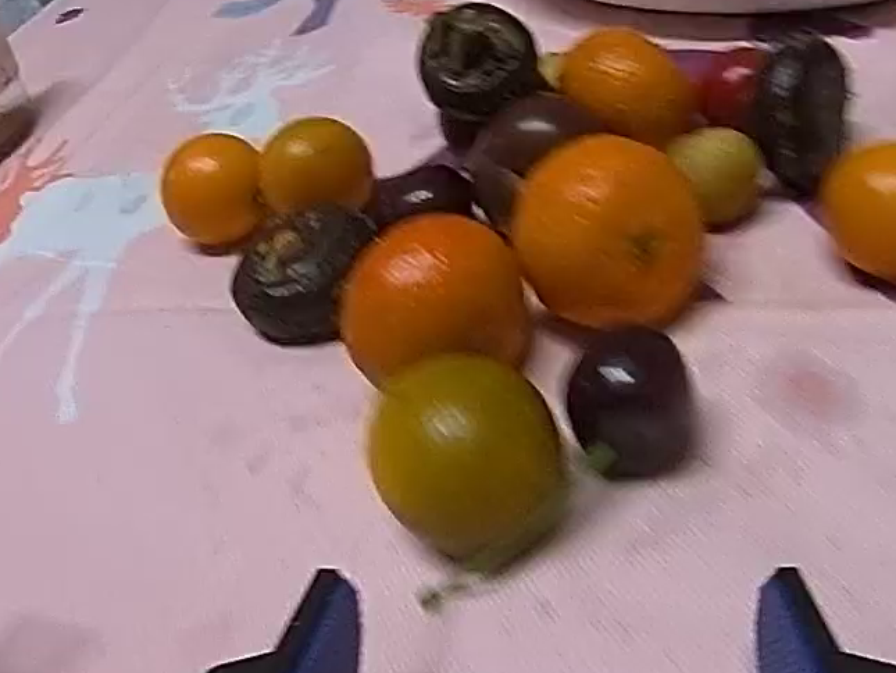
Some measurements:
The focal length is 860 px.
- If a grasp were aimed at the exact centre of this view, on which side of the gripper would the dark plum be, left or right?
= right
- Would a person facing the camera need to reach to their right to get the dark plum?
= no
